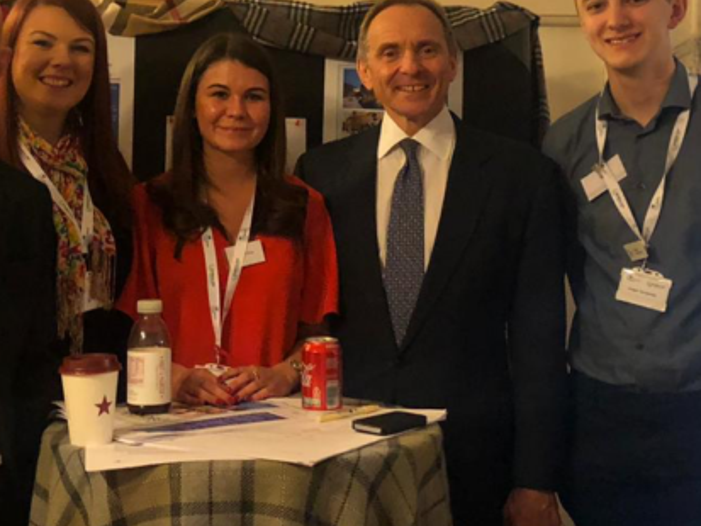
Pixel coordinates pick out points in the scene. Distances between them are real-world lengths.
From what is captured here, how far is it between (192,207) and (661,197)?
1060 millimetres

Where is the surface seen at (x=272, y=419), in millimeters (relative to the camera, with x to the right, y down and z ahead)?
(-149, 294, 1786)

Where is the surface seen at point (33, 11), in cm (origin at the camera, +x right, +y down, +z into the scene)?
(-74, -58, 213)

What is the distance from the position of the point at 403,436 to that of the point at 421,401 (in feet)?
1.08

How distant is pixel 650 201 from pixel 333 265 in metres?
0.74

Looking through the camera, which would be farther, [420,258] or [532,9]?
[532,9]

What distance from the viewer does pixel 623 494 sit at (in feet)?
7.14

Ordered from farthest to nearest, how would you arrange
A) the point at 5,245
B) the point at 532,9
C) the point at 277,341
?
the point at 532,9 > the point at 277,341 > the point at 5,245

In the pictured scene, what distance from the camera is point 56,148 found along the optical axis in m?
2.17

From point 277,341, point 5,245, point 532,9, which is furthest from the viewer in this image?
point 532,9

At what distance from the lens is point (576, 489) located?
7.29ft

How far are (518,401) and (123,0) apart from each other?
5.38 ft

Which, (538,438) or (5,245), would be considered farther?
(538,438)

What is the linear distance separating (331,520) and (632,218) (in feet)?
3.51

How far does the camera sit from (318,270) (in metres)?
2.13

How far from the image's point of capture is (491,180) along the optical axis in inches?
84.6

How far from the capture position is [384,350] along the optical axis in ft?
6.83

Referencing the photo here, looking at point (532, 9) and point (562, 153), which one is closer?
point (562, 153)

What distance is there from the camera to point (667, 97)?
223cm

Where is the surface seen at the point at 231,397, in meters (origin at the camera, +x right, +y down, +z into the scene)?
(-0.25, 0.27, 1.93)

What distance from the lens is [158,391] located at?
1.80 meters

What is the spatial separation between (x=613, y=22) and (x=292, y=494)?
1345 mm

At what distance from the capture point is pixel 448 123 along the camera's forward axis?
2199mm
